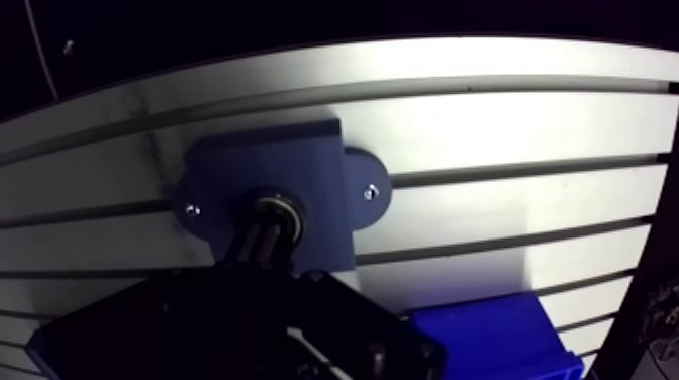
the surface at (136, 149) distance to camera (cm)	19.4
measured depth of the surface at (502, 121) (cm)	18.7
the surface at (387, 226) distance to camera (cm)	21.8
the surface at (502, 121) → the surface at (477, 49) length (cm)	4.1
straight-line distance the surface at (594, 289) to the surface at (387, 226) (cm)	18.5
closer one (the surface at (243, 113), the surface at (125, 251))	surface at (243, 113)
